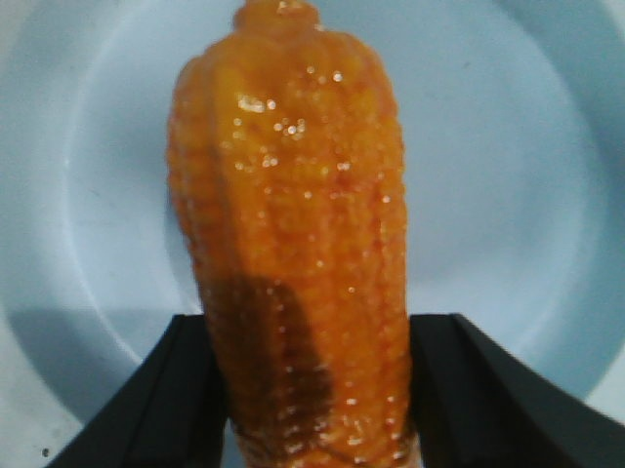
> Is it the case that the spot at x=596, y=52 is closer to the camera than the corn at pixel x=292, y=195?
no
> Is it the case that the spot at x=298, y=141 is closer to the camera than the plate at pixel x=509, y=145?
yes
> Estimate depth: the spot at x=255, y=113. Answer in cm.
7.4 centimetres
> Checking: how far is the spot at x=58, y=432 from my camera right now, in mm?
158 millimetres
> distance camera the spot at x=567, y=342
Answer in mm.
152 millimetres
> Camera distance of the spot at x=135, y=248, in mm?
143 millimetres
